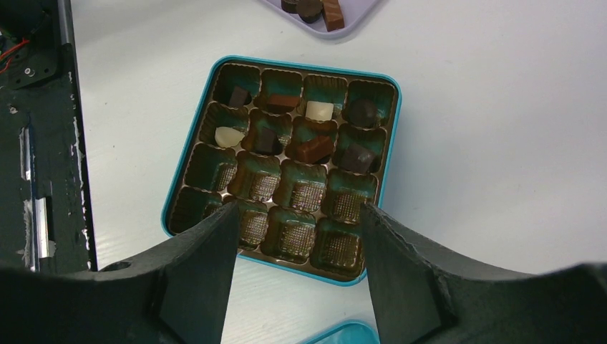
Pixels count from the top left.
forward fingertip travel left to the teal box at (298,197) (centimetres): 9
